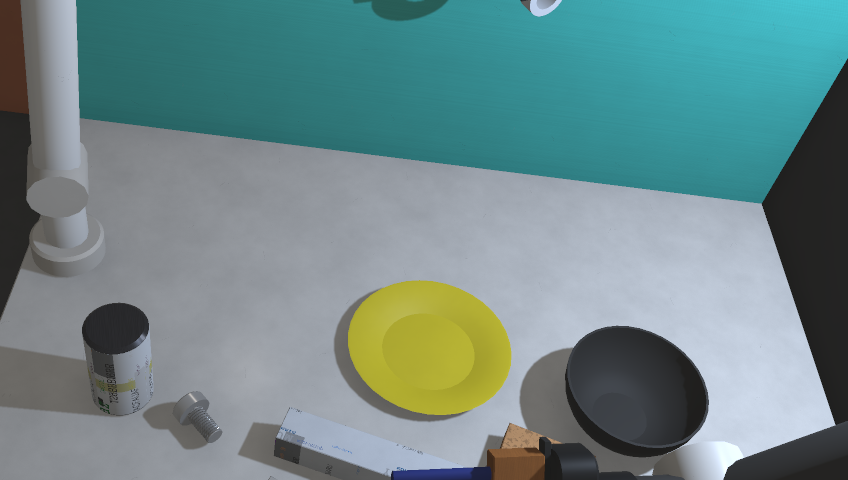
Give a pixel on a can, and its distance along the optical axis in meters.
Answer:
(118,358), 0.974 meters

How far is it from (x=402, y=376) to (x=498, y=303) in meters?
0.182

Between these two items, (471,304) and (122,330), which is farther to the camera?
(471,304)

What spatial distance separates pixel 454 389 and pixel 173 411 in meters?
0.324

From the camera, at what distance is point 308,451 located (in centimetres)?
102.3

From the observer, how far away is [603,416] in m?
1.153

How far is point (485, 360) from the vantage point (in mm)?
1175

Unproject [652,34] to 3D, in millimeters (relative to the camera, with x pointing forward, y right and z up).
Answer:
(1252, 298, 268)

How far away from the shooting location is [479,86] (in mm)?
1315

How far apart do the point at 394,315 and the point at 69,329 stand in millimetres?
385

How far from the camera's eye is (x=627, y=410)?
1165mm

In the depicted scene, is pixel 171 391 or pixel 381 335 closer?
pixel 171 391

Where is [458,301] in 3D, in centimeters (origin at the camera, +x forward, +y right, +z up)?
(122.6, 4.4, -7.8)

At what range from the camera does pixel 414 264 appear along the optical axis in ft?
4.183

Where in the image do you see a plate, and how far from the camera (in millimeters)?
[429,347], 1181 millimeters

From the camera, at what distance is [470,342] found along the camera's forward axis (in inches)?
47.10

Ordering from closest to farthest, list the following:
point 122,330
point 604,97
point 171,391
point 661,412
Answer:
1. point 122,330
2. point 171,391
3. point 661,412
4. point 604,97

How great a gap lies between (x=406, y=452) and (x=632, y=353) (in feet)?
1.066

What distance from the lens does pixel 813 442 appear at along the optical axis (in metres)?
0.760
